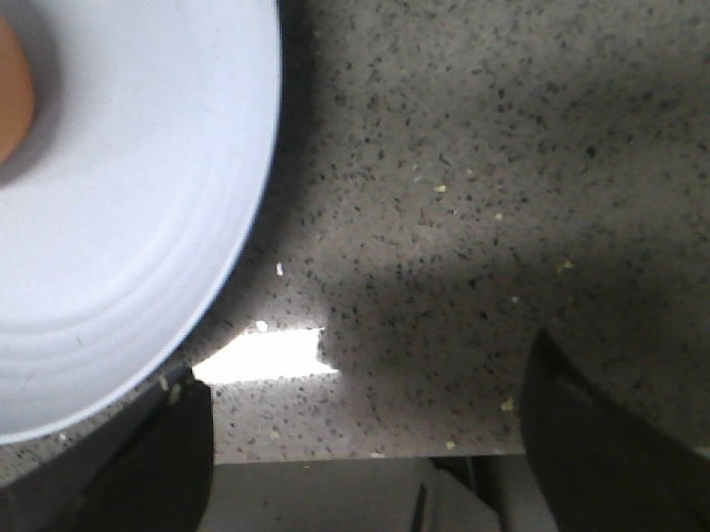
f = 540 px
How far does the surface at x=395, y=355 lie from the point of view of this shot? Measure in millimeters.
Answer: ~180 millimeters
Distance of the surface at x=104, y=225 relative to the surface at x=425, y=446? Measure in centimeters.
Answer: ~13.6 centimeters
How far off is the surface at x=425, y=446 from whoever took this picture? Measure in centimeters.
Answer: ~17.7 centimeters
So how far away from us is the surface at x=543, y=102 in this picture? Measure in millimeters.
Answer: ~172 millimeters
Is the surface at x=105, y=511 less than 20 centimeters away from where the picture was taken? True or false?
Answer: true
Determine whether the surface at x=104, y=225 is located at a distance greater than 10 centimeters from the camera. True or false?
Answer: true
